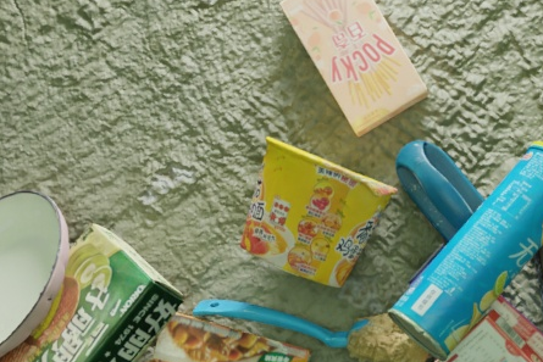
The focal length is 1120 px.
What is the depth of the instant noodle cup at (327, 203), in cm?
107.7
